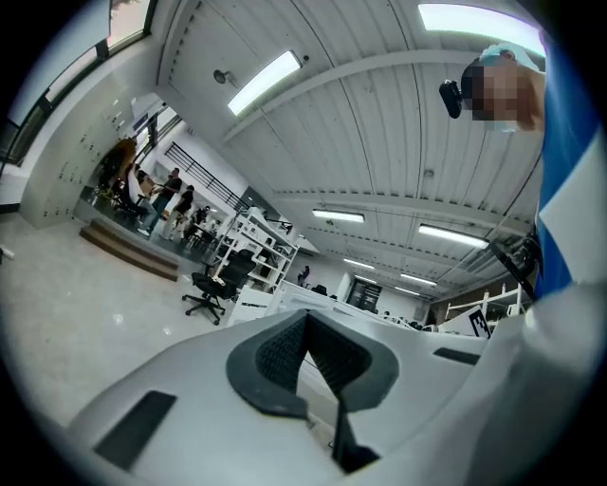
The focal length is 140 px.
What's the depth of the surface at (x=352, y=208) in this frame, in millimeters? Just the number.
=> 2876
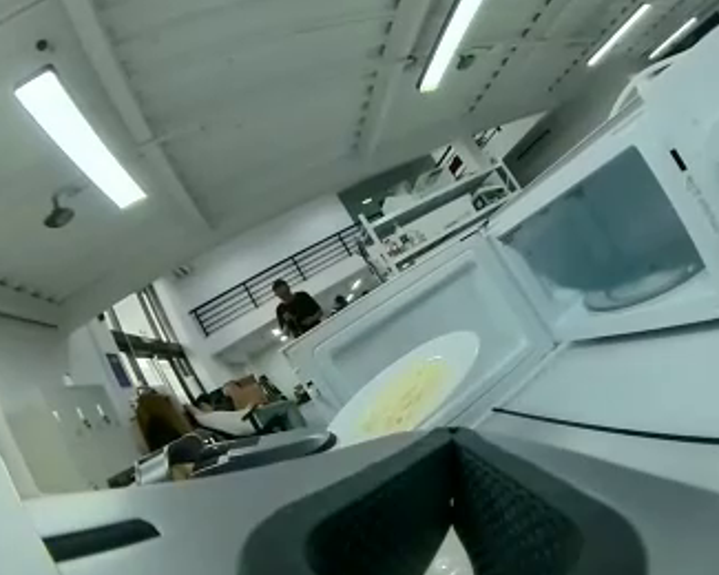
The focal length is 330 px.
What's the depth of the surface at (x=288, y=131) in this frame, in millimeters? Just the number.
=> 2868
